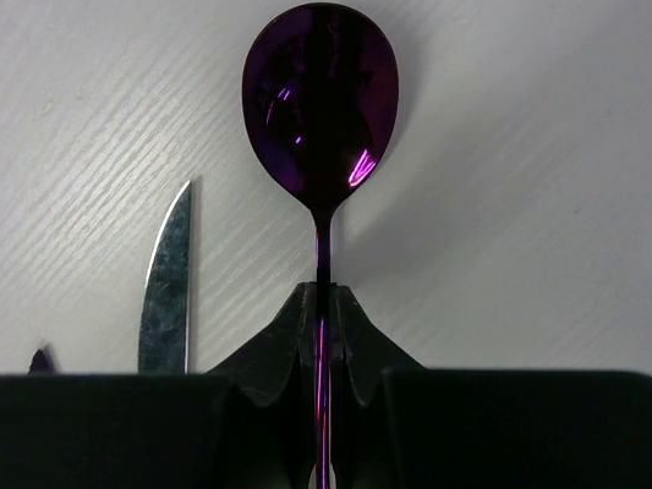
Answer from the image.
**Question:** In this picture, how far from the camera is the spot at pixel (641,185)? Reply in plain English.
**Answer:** The spot at pixel (641,185) lies at roughly 137 millimetres from the camera.

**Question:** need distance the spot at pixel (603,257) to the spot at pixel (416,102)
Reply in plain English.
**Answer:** The spot at pixel (603,257) and the spot at pixel (416,102) sit about 74 millimetres from each other.

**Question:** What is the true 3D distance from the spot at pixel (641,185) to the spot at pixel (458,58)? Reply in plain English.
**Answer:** Measured point to point, the spot at pixel (641,185) and the spot at pixel (458,58) are 65 millimetres apart.

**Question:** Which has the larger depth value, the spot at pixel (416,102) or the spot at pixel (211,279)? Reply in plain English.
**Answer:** For the spot at pixel (416,102) versus the spot at pixel (211,279), the deeper object is the spot at pixel (211,279).

